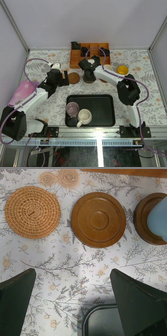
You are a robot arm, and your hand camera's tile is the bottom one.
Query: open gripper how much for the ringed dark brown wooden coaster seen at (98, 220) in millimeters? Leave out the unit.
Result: 107
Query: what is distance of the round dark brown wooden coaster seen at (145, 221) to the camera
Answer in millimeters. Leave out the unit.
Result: 273
